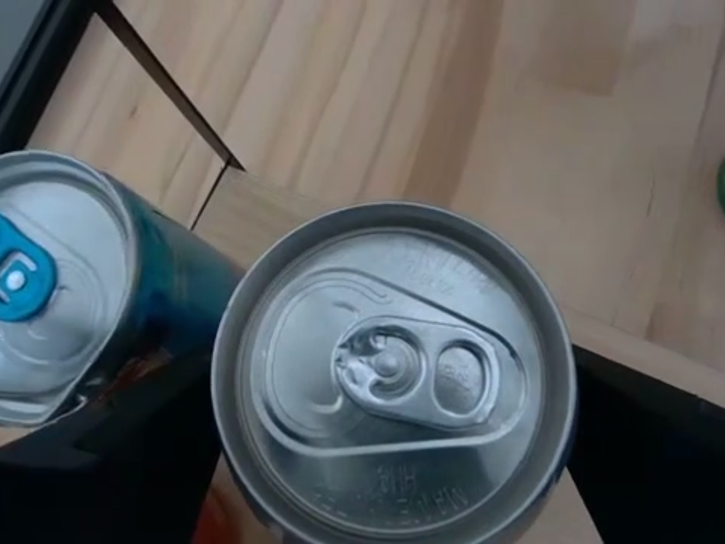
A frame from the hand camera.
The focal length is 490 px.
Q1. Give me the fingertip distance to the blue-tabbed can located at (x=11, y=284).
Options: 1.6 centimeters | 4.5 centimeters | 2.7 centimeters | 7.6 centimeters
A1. 7.6 centimeters

